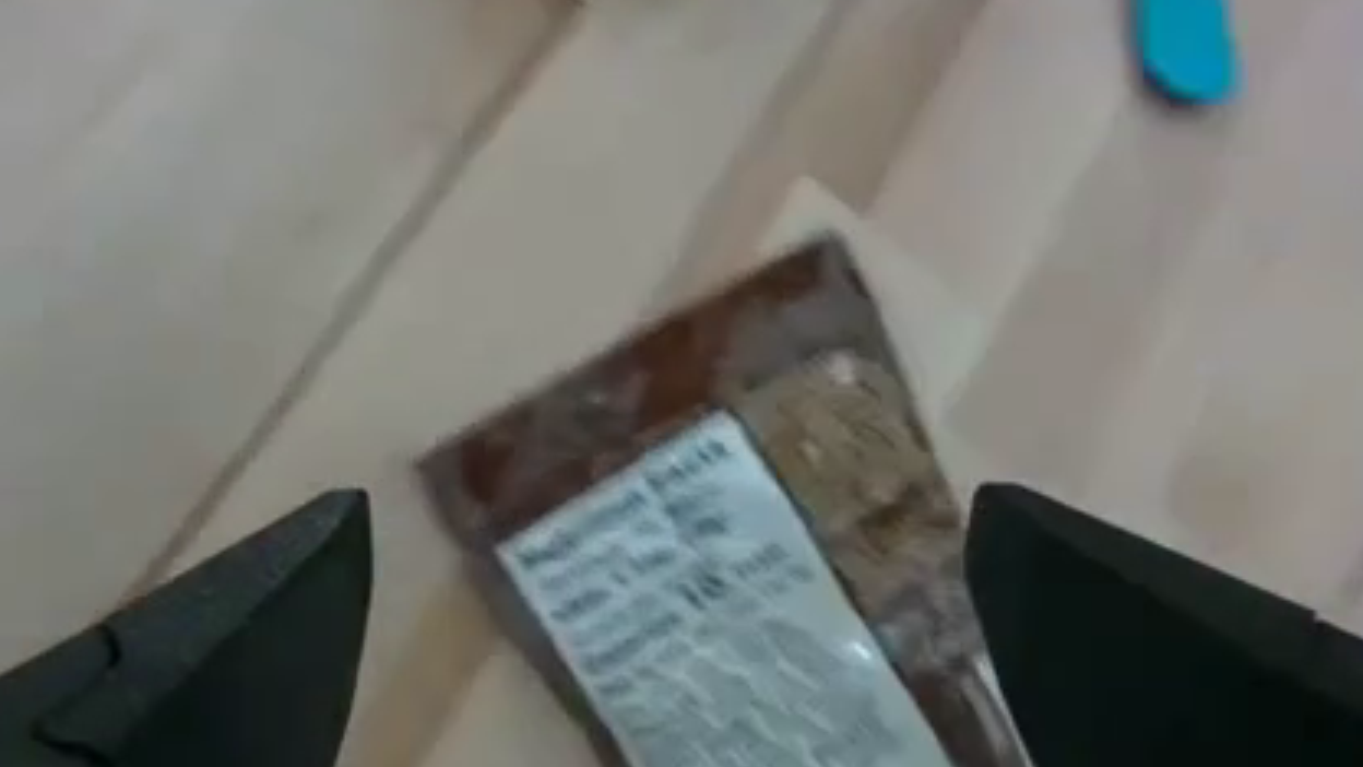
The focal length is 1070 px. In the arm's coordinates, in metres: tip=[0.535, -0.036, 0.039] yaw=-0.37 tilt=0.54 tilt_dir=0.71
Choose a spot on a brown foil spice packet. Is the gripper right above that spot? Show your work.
Brown foil spice packet: at (702, 512)
Where the gripper would land: (554, 513)
Error right in the picture ≈ 0.023 m
Error up in the picture ≈ -0.001 m
Picture right, in the arm's axes = (cos(yaw), sin(yaw)) = (cos(-0.37), sin(-0.37)) = (0.932, -0.362)
Picture up, in the arm's axes = (-sin(yaw), cos(yaw)) = (0.362, 0.932)
Move = error right × picture right + error up × picture up = 0.023 × (0.932, -0.362) + (-0.001) × (0.362, 0.932) = (0.021, -0.009) m
Goal = tip + move = (0.535, -0.036) + (0.021, -0.009) = (0.556, -0.045) m
Distance to move = √(0.021² + (-0.009)²) = 0.023 m
Lined up (within 0.02 m)? 0.023 ≥ 0.02, so no
